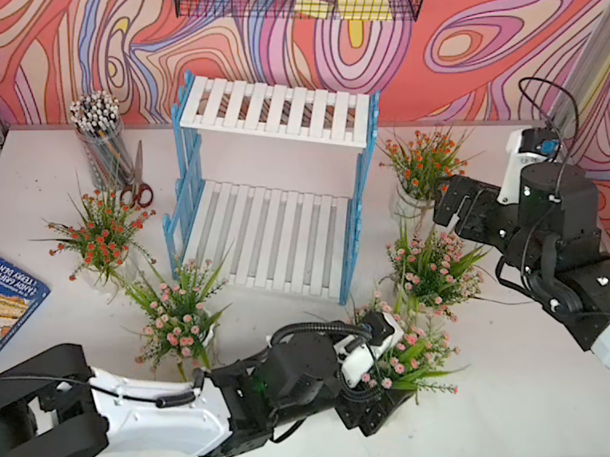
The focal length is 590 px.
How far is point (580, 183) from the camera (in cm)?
55.1
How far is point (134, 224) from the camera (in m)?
0.91
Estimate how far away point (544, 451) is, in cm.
82.9
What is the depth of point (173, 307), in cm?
83.2
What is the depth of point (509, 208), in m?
0.66
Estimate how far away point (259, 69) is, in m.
1.17
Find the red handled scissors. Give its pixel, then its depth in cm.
(140, 194), 111.4 cm
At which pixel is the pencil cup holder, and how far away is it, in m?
(94, 115), 0.986 m
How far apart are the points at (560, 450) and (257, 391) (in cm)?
49.4
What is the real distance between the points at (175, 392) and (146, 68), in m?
0.75
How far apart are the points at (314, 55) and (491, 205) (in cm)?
56.7
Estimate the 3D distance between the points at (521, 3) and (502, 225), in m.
0.59
